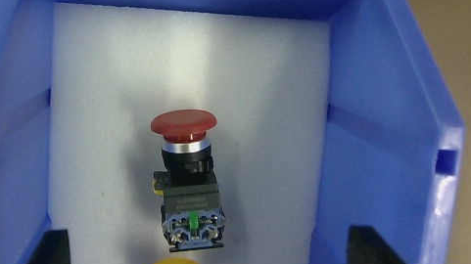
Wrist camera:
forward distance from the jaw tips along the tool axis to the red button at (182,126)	9.9 cm
